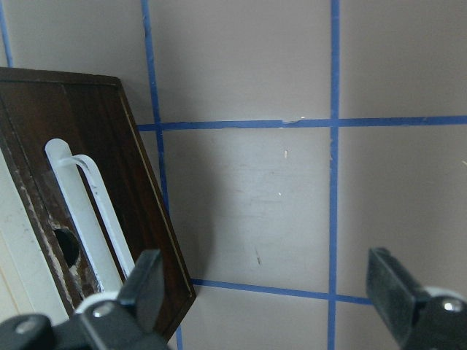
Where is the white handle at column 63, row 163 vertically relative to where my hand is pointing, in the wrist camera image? Should be 13 mm up.
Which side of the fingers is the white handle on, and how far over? Should be 184 mm left.
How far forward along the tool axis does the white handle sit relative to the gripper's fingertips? Around 171 mm to go.
